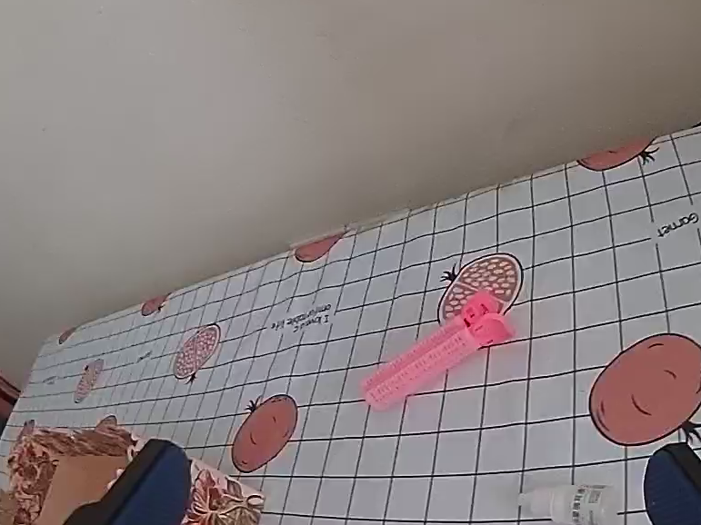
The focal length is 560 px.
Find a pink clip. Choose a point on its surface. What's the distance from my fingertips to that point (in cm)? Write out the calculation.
Where the fingertips would meet: pixel (417, 437), depth ≈ 12.9 cm
Pink clip: pixel (480, 324), depth ≈ 34.3 cm
Forward = object depth − fingertip depth = 34.3 − 12.9 = 21.4 cm
Right of the fingertips ≈ 4.1 cm
Down from the fingertips ≈ -1.1 cm
Total distance = √(forward² + right² + down²) = √(21.4² + 4.1² + (-1.1)²) = 21.8 cm
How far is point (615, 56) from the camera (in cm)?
40.6
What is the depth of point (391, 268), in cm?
46.4
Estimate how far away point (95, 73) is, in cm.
49.5
